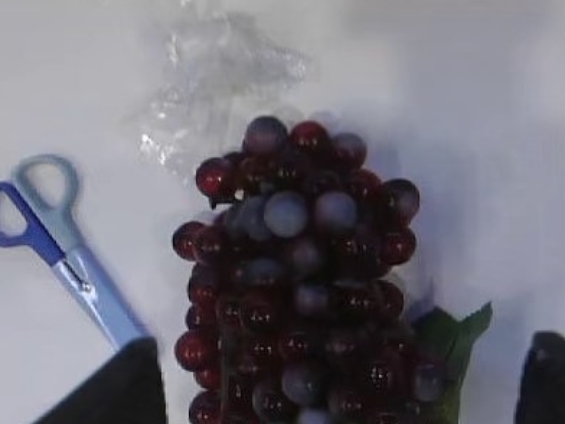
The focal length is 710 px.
Query: depth of the surface at (251,183)
I need it in centimetres.
Result: Approx. 30.8 cm
Query: Length of the straight line joining the surface at (460,149) and the surface at (71,237)? I need it in centimetres.
Result: Approx. 19.6 cm
Query: If I'm looking through this camera, how far away is the surface at (71,237)? I need it in centimetres.
Result: Approx. 36.2 cm
